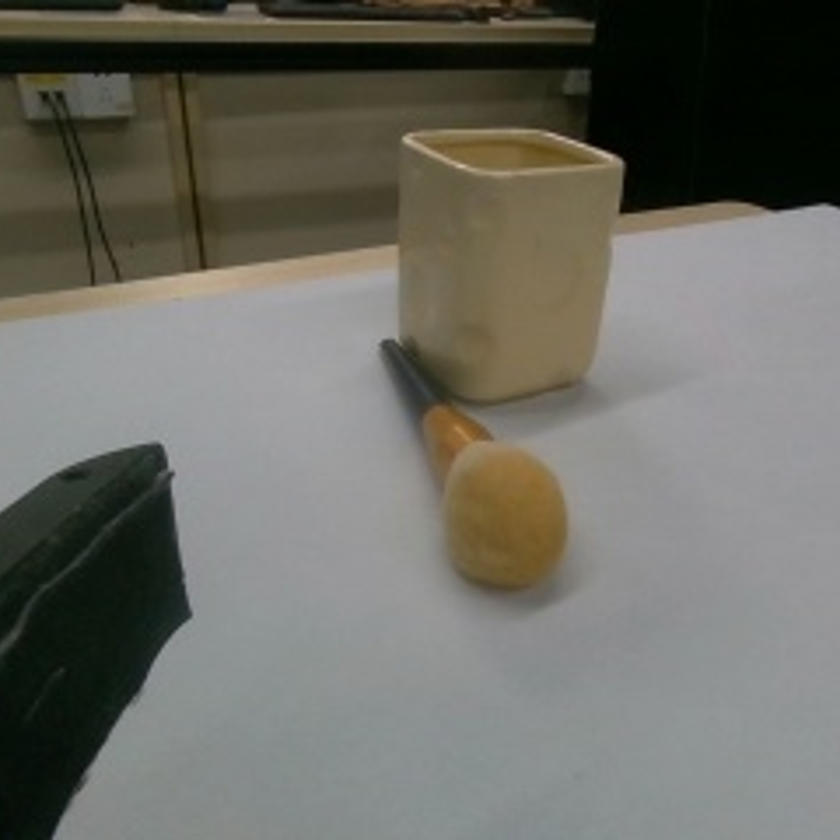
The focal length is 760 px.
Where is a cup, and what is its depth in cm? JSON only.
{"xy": [509, 190], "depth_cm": 29.9}
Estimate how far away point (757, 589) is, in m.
0.259
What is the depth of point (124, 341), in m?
0.392
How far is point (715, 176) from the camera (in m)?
1.535
